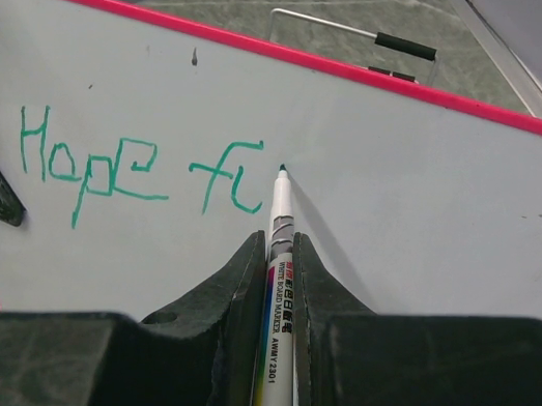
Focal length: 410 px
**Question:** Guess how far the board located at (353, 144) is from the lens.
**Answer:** Approximately 180 mm

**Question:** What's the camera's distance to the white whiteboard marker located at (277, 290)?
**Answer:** Approximately 123 mm

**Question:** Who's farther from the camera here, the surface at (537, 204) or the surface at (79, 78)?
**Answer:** The surface at (79, 78)

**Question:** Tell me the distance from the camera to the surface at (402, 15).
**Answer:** Approximately 495 mm

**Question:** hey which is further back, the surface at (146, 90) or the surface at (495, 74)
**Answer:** The surface at (495, 74)

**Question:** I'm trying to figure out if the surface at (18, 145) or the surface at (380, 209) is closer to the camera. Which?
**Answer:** The surface at (380, 209)

